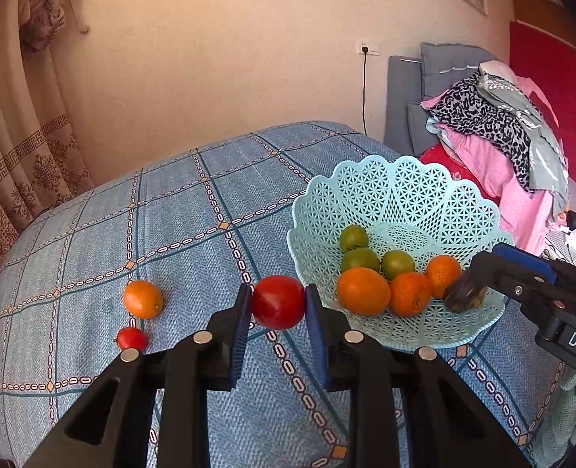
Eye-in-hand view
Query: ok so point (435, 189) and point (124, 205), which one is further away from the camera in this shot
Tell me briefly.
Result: The farther one is point (124, 205).
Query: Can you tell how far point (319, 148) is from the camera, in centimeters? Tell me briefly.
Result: It's 39.7 cm away.
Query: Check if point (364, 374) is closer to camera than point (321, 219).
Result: Yep.
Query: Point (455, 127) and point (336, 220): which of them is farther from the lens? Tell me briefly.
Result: I think point (455, 127).
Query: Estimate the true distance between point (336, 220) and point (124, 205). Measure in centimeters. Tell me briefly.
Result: Roughly 33.0 cm in a straight line.
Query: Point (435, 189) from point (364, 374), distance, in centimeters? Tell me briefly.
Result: approx 25.4 cm
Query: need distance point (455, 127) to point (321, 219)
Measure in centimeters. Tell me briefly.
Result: It's about 130.2 cm.
